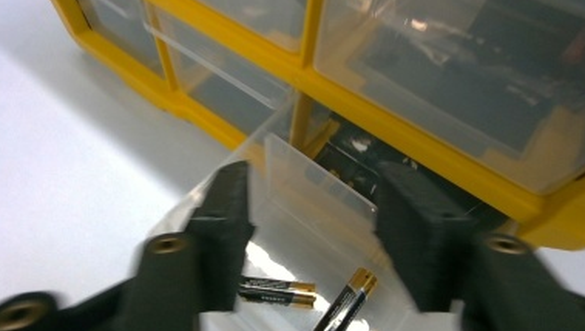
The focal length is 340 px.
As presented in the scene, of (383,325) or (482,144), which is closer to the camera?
(482,144)

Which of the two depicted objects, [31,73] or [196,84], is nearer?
[196,84]

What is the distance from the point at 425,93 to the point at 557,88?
4.2cm

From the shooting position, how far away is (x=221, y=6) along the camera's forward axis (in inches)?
6.99

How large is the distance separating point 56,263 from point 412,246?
0.776 feet

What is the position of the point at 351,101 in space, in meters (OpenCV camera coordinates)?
(0.028, -0.030, 0.159)

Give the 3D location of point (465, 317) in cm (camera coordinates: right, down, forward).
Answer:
(3.6, 3.2, 7.1)

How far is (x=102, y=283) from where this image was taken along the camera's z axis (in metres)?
0.215

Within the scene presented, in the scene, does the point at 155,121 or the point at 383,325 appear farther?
the point at 155,121

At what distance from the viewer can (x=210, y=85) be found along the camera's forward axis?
0.242m

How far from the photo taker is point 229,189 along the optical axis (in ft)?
0.293

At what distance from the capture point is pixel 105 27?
0.287 meters

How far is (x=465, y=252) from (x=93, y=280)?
22.7cm

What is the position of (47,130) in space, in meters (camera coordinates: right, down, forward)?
(-0.207, -0.029, 0.276)

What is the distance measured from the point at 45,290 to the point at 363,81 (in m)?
0.231

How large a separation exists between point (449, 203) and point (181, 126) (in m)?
0.251

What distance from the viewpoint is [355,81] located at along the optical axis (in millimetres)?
151

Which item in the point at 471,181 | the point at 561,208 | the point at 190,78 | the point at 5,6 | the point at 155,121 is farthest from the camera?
the point at 5,6

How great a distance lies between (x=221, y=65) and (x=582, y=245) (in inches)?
7.24

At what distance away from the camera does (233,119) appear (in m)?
0.254

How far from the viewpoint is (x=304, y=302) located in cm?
19.1

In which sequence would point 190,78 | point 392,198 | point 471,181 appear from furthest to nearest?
point 190,78 > point 471,181 > point 392,198

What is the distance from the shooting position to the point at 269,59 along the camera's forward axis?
0.562 feet
